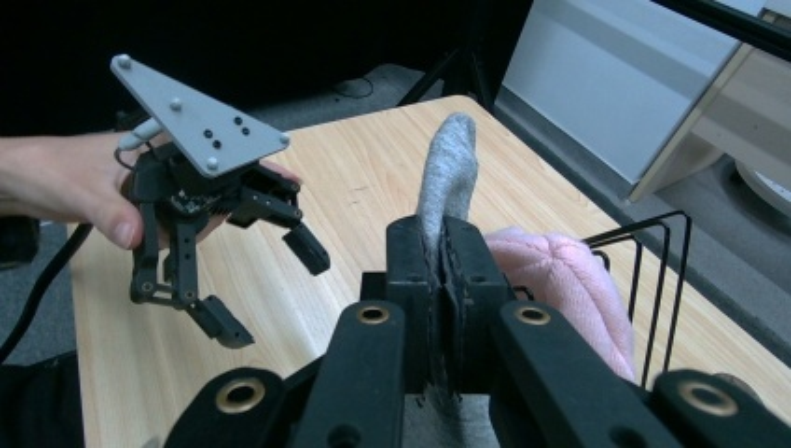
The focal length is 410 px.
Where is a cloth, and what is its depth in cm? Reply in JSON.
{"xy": [547, 264], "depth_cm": 21.7}
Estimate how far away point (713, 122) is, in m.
1.201
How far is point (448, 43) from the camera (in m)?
1.674
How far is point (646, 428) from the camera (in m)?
0.047
